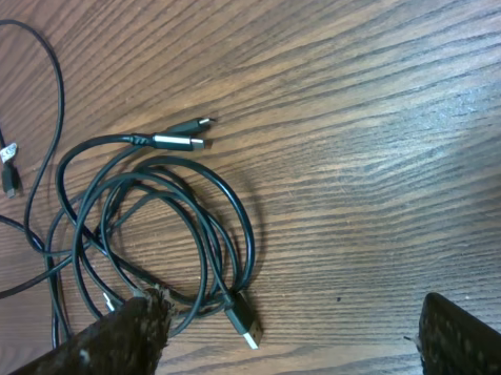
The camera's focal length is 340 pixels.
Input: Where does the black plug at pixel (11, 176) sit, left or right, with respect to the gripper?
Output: Left.
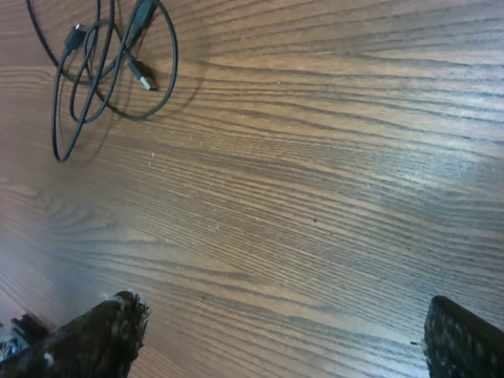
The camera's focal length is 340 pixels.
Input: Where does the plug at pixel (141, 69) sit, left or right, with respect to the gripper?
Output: Left.
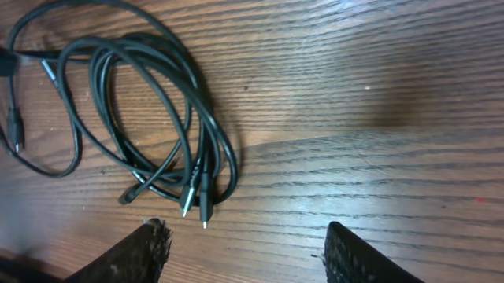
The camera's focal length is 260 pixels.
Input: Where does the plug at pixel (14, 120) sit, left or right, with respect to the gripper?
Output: Left.
